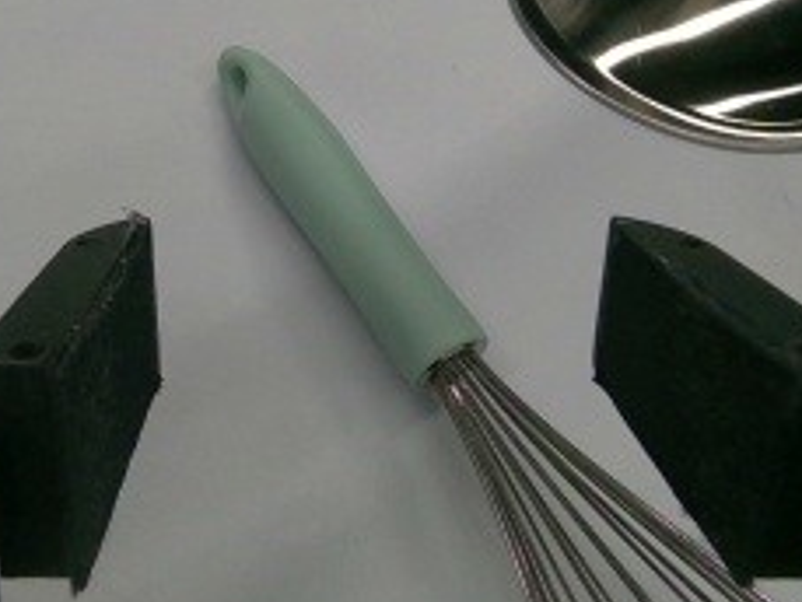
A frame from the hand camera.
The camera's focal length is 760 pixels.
**Question:** Tell me the distance from the camera to the mint-green handle. I need it in centimetres.
**Answer:** 20.0 cm

**Question:** How broad is the mint-green handle? I need it in centimetres.
**Answer:** 2.4 cm

